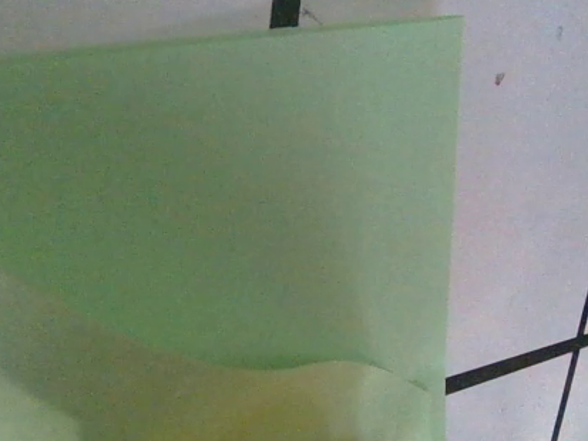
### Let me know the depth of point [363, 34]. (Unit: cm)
7.5 cm

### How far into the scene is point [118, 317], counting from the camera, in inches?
2.5 in

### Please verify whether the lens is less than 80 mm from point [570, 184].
Nope

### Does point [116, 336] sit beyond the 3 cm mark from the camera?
Yep

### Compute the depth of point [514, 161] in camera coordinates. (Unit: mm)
102 mm

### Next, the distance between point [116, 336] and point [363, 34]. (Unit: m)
0.049 m

